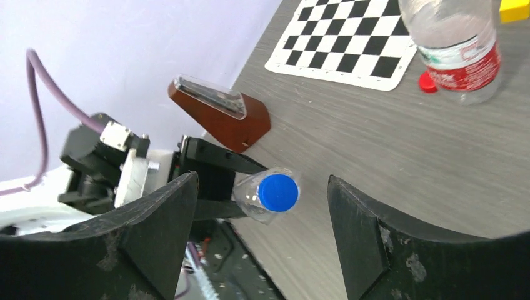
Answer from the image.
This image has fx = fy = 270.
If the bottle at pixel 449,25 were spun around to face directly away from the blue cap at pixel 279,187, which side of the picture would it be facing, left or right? right
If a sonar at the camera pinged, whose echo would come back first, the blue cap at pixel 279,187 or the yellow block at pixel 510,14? the blue cap
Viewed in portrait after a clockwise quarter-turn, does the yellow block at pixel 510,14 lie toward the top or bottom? bottom
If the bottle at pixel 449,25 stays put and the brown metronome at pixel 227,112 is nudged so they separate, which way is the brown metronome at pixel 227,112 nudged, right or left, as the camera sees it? left
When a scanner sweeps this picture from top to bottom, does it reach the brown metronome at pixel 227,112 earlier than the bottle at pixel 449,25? no
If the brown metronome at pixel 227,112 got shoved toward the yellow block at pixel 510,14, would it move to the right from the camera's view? yes
